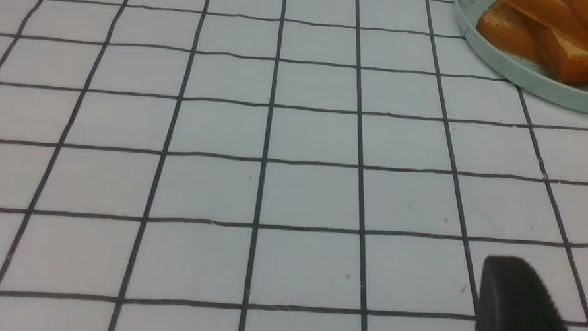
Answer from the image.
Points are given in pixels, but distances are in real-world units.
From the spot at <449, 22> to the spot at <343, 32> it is 7.3 centimetres.
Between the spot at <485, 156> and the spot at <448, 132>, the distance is 2.3 centimetres.
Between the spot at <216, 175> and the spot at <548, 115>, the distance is 18.2 centimetres.
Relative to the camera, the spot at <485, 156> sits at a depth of 29.2 centimetres.
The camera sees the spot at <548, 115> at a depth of 31.6 centimetres.
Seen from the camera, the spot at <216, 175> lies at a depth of 27.0 centimetres.
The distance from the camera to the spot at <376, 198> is 26.8 centimetres.
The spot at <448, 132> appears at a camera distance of 30.2 centimetres.
